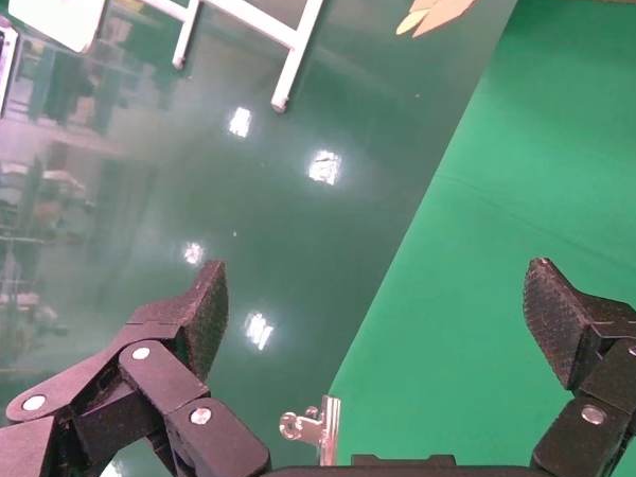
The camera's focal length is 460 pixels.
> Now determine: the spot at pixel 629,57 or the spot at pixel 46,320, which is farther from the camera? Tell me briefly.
The more distant is the spot at pixel 46,320.
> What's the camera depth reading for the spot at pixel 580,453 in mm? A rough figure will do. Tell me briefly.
The spot at pixel 580,453 sits about 73 mm away.
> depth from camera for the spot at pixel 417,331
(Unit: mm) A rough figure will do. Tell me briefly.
373 mm or so.
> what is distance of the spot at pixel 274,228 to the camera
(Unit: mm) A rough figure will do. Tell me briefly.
I'd say 1531 mm.
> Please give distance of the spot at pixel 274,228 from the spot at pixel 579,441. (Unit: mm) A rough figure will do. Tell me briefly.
Straight line: 1470 mm.
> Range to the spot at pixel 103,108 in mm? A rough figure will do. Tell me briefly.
Around 2633 mm.
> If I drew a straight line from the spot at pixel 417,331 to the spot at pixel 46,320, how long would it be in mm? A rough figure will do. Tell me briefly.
They're about 2916 mm apart.
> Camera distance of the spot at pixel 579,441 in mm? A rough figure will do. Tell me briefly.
About 75 mm.
